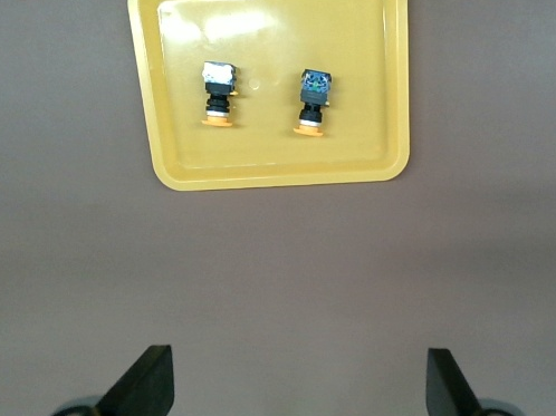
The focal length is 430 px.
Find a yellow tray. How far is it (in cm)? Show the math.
Pixel: (276, 161)
Edges: (139, 82), (409, 68)
Size in pixels = √((409 − 139)² + (82 − 68)²) = 270 px
Actual size ≈ 33.7 cm
Distance from the camera = focal length × actual size ÷ size in pixels = 430 × 33.7 ÷ 270 = 53.7 cm
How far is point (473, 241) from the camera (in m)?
0.610
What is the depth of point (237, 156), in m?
0.589
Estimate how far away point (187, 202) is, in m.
0.605
